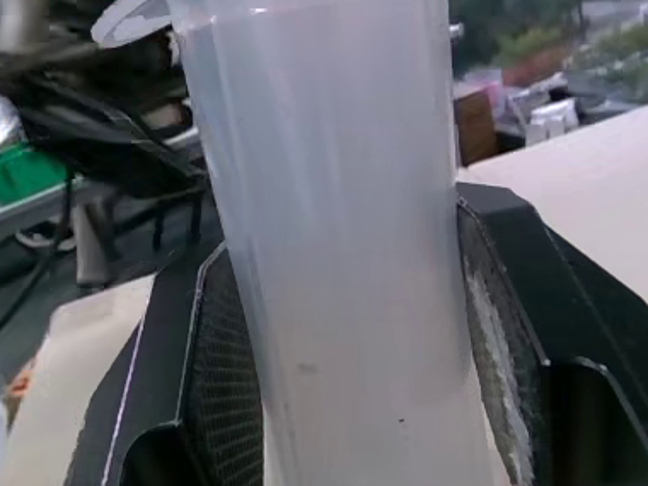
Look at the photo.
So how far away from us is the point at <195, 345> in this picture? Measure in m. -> ~0.073 m
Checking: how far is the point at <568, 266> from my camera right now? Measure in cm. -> ~7.3 cm
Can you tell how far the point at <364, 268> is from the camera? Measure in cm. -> ~8.6 cm
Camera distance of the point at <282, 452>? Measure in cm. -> ~10.0 cm
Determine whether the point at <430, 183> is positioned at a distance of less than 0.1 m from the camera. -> yes
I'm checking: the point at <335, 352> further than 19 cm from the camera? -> no
